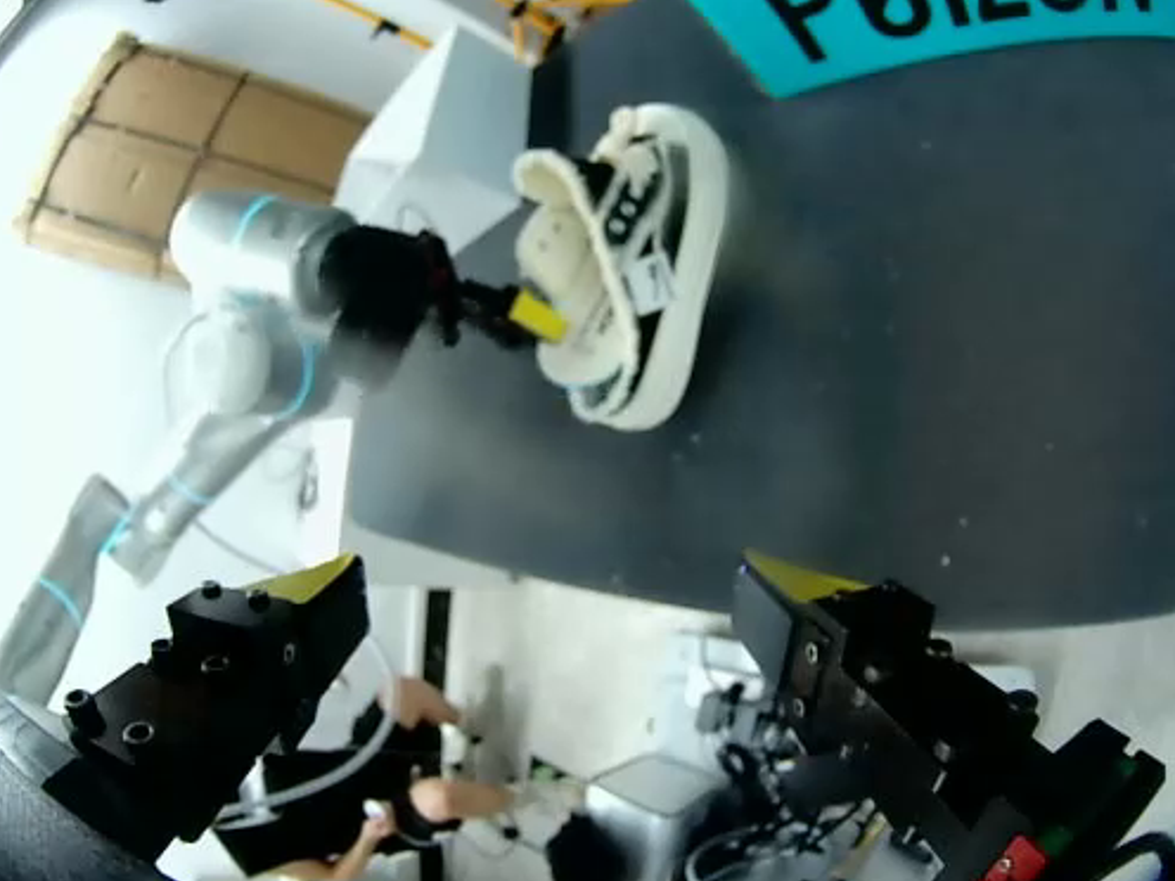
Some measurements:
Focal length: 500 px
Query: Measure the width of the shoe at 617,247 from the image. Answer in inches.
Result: Side to side, the width of the shoe at 617,247 is about 5.4 inches.
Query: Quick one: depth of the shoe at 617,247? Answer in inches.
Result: Seen from the camera, the shoe at 617,247 lies at a depth of 11.8 inches.
